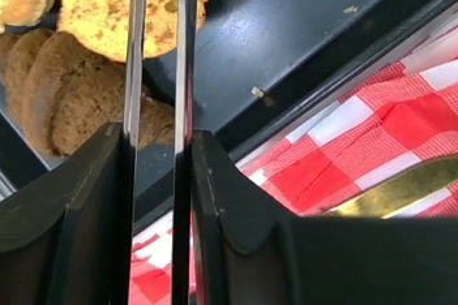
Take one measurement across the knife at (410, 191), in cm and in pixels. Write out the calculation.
Real size ≈ 1.6 cm
Endpoints: (400, 172), (416, 203)
Size in pixels = sqrt((416 - 400)^2 + (203 - 172)^2) = 35 px
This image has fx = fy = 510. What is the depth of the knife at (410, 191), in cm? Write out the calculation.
Depth = focal length * real size / size in pixels = 510 * 1.6 / 35 = 23.3 cm
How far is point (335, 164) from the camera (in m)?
0.237
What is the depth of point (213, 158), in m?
0.115
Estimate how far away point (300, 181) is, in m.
0.249
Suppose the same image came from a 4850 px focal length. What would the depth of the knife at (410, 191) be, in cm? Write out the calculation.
Depth = focal length * real size / size in pixels = 4850 * 1.6 / 35 = 221.7 cm
